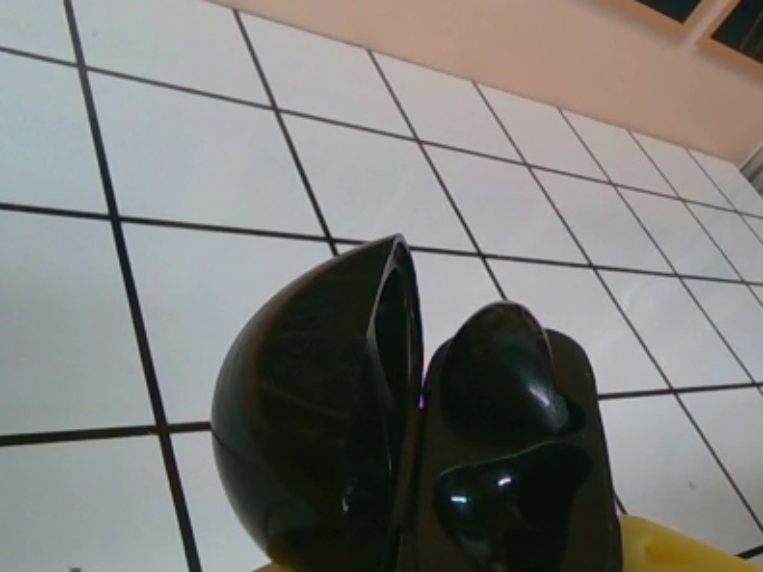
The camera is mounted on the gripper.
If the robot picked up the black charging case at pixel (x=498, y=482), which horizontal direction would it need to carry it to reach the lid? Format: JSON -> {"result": "left"}
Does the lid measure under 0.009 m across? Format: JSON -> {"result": false}
